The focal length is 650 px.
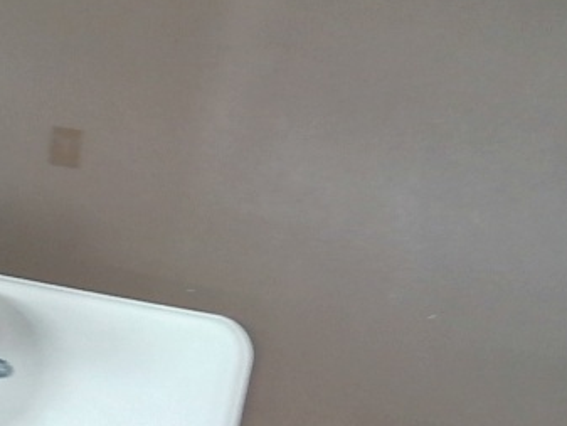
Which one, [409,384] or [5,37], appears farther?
[409,384]

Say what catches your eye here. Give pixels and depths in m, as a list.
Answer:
- cream tray [138,413]: 0.511 m

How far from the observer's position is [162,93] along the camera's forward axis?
20.00 inches

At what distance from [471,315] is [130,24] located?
0.360m

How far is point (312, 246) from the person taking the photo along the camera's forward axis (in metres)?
0.533

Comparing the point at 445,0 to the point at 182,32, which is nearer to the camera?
the point at 182,32

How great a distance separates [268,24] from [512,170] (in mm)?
228

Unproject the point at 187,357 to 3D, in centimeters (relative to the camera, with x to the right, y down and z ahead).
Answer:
(-7.8, 11.7, 51.7)

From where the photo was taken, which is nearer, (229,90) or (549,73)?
(229,90)

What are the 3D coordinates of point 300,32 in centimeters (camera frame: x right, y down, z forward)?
(1.1, -13.7, 52.5)

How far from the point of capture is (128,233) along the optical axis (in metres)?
0.507

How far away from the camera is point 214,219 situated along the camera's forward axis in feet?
1.701

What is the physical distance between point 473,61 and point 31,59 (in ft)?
1.129

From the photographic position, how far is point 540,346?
0.572 m

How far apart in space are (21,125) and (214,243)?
0.576 feet

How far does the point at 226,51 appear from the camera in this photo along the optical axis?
516 mm

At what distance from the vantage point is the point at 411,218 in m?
0.547

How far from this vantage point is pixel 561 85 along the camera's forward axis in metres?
0.564
